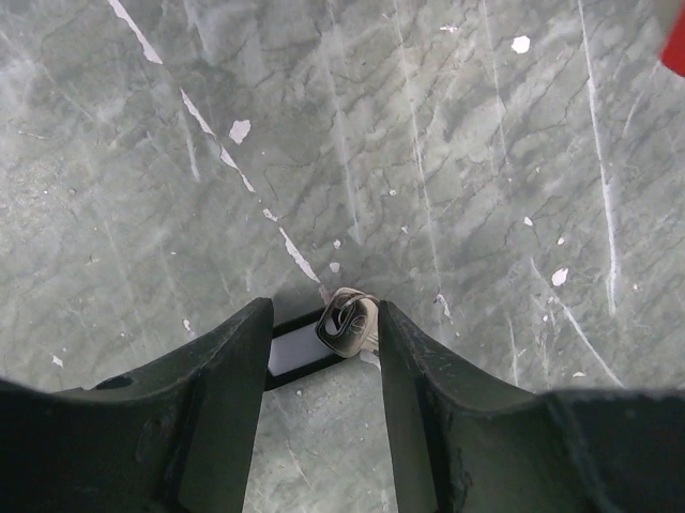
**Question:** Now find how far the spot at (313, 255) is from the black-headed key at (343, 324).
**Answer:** 0.028 m

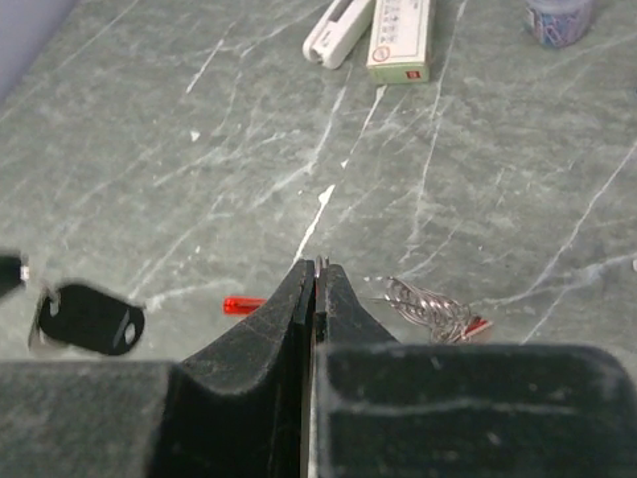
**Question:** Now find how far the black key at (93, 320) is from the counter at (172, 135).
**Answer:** 0.425 m

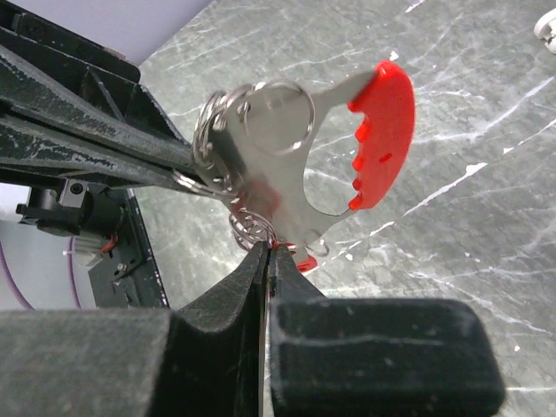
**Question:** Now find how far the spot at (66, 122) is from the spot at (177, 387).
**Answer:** 0.110 m

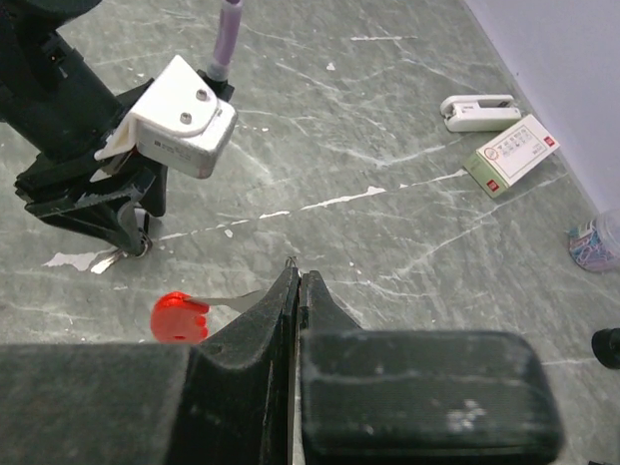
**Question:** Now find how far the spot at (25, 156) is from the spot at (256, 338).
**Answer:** 0.382 m

